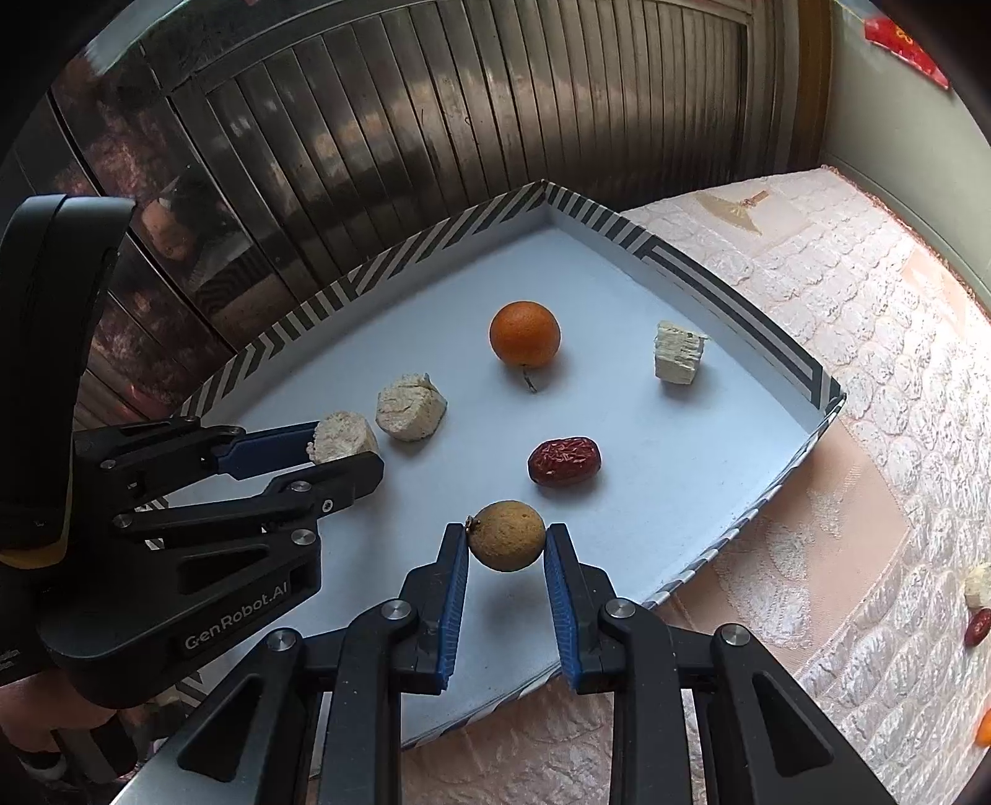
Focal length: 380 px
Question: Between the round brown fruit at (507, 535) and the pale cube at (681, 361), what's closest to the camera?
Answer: round brown fruit

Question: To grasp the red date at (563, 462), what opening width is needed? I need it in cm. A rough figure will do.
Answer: 2

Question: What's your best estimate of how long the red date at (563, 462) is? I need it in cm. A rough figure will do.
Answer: 3

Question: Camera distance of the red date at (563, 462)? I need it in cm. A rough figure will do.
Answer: 14

